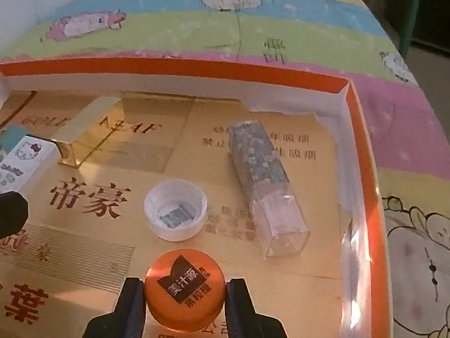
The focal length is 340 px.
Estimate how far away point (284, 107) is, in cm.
23.1
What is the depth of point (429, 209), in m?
0.173
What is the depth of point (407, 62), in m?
1.364
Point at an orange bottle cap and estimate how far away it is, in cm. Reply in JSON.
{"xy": [186, 291], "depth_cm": 11.7}
